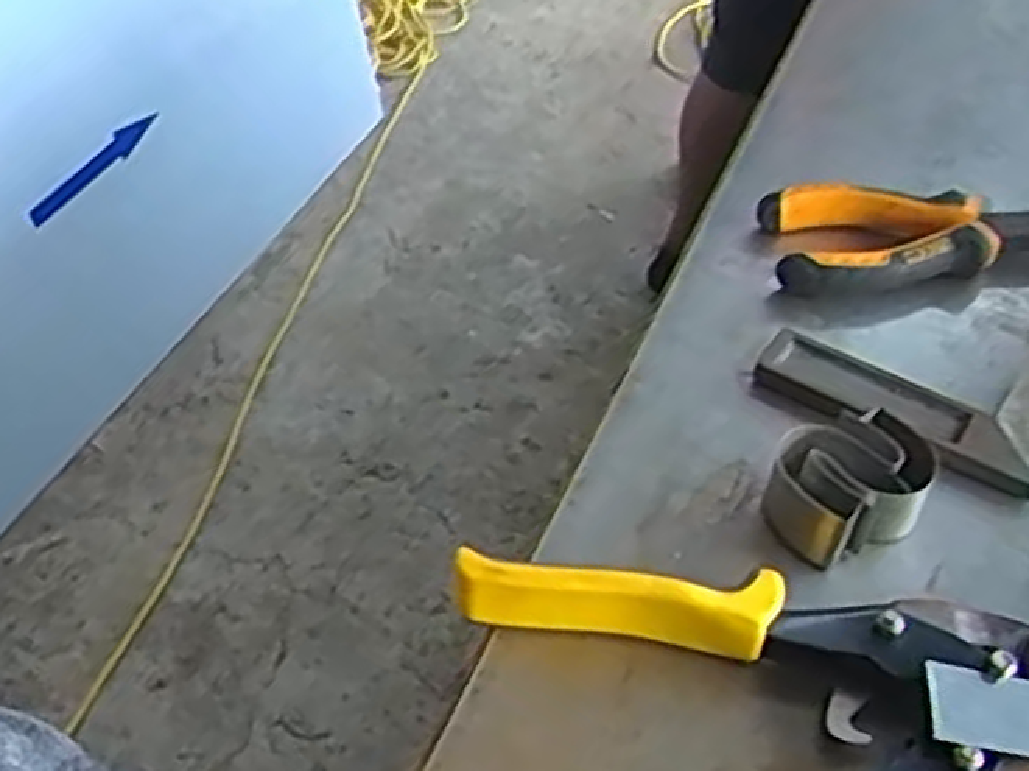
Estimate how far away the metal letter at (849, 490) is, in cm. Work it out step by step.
Edges: (766, 481), (934, 481)
Physical span: about 5.9 cm
Span in the image = 934 - 766 = 168 px
Focal length: about 1180 px
Distance from the camera = focal length * physical span / span in the image = 1180 * 5.9 / 168 = 41.4 cm
